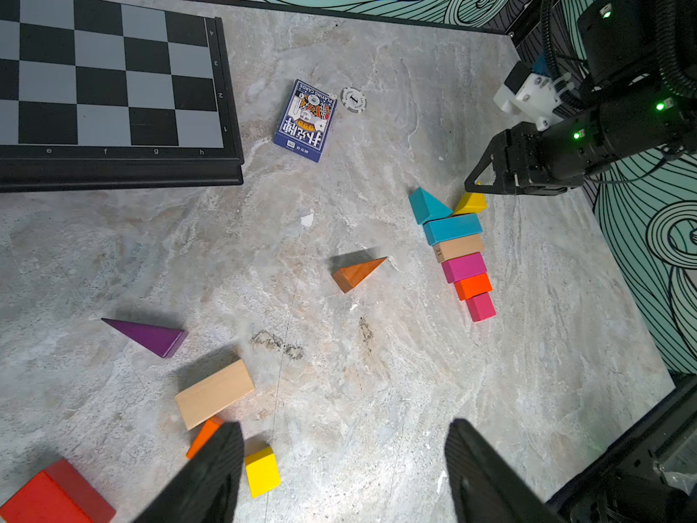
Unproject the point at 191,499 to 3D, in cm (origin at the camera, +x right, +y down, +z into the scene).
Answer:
(-3.5, 4.9, 6.3)

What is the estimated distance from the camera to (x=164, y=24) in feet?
1.023

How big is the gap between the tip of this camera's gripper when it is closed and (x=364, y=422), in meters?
0.241

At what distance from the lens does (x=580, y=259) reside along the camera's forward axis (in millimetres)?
510

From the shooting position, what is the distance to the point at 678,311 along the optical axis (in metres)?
0.538

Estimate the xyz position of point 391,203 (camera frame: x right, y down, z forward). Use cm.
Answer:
(5.8, -7.3, 40.1)

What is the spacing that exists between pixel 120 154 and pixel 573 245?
64.7 cm

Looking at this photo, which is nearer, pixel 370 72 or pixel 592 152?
pixel 592 152

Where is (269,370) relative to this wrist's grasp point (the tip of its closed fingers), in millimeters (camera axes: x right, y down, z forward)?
(-77, 50, 196)

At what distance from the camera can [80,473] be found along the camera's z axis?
0.222 metres

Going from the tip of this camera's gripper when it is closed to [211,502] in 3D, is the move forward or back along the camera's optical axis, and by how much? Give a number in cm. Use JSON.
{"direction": "back", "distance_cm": 2.3}

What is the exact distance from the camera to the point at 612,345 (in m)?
0.479

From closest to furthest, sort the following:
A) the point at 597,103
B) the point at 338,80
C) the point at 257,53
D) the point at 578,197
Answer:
the point at 597,103, the point at 257,53, the point at 338,80, the point at 578,197

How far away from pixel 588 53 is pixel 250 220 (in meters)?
0.369

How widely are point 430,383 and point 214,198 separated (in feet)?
1.042

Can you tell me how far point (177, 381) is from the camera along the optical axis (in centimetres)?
26.1

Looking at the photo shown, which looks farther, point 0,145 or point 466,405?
point 466,405

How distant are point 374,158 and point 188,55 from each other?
0.240 meters

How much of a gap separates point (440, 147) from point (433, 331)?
0.878 feet

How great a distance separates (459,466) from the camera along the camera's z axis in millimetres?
83

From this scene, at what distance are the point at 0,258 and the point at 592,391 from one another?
2.319 feet

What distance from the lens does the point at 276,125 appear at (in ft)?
1.216

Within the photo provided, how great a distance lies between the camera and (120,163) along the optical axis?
0.860 ft

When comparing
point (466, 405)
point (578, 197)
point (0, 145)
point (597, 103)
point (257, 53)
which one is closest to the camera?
point (0, 145)

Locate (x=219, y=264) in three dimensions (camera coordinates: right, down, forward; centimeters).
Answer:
(-13.4, 0.4, 30.1)

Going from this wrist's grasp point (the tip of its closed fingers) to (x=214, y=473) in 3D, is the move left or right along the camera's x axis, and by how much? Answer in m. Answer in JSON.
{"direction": "left", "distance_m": 0.032}

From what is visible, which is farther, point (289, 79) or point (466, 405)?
point (289, 79)
